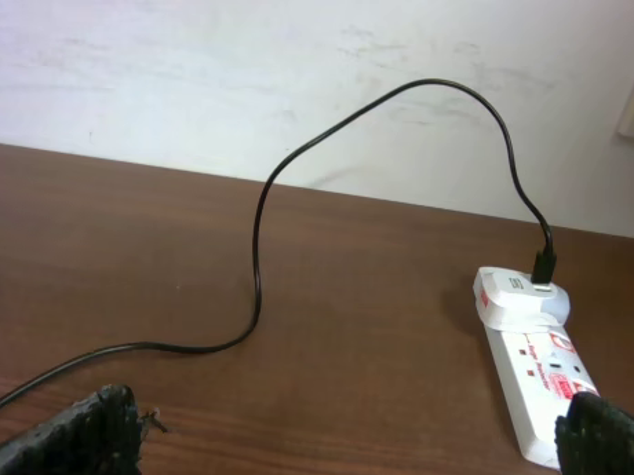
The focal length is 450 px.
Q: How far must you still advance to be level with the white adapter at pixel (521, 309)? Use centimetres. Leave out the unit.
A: 23.4
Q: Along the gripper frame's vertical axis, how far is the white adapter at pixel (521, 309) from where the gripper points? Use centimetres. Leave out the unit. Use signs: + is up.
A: -12.3
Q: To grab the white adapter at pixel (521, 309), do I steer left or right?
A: right
